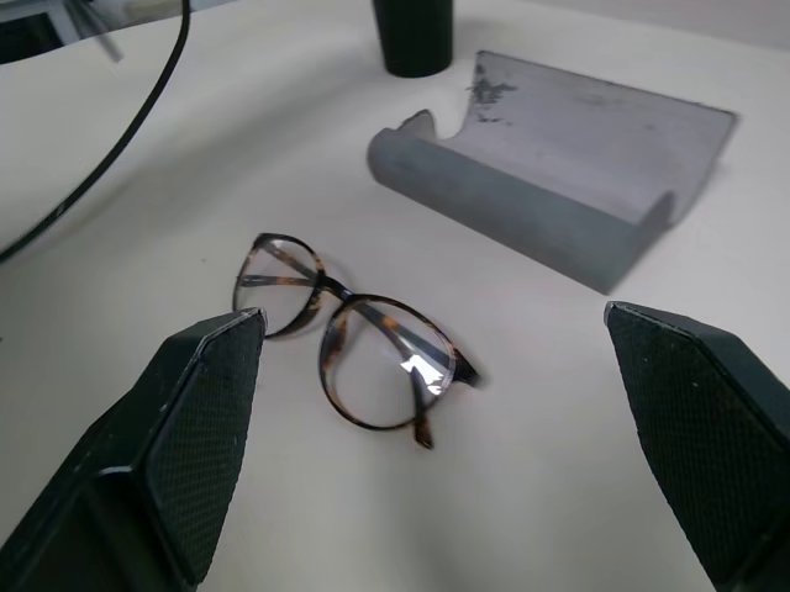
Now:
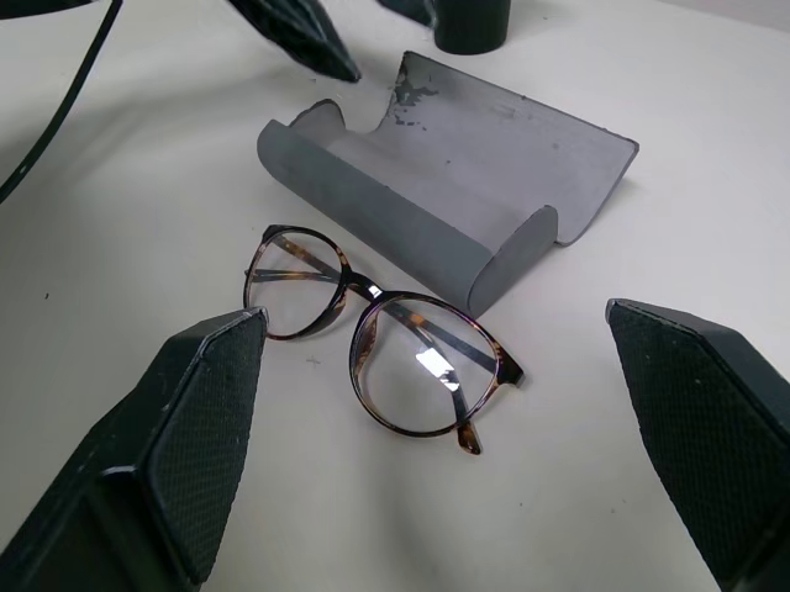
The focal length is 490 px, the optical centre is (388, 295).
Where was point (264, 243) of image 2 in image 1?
[254, 250]
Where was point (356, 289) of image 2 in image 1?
[332, 292]
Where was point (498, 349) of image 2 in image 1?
[453, 350]
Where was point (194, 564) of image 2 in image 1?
on the gripper
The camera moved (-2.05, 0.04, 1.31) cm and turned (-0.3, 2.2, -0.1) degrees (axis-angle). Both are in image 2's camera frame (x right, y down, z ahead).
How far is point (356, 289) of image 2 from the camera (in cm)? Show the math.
Same point in image 1: (332, 292)
Lens distortion: small
Corrected for the turn = (332, 292) rotated by (0.3, -2.2, 0.1) degrees = (313, 289)
Shift in x = 313 − 356 = -43 px
Pixels from centre = 313 − 388 = -75 px
Depth = (focal length × move right − pixels from centre × move ahead) / shift = (490 × (-2.05) − (-75) × 1.31) / (-43) = (-1004.5 − (-98.25)) / (-43) = -906.25 / (-43) = 21.1 cm
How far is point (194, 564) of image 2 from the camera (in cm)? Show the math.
Same point in image 1: it moves with the camera, so can't triangulate
Depth ≈ 6.5 cm
